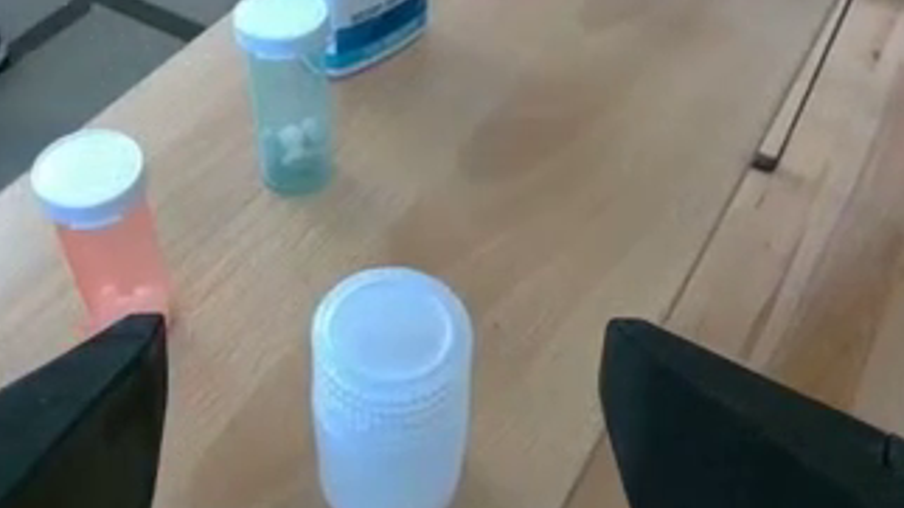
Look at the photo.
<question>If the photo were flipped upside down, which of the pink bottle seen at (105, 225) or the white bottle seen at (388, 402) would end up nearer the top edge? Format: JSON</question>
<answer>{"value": "the white bottle"}</answer>
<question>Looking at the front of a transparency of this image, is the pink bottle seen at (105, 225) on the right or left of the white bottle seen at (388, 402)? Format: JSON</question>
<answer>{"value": "left"}</answer>
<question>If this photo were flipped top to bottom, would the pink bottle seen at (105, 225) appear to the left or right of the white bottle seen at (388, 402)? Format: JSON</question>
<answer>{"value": "left"}</answer>
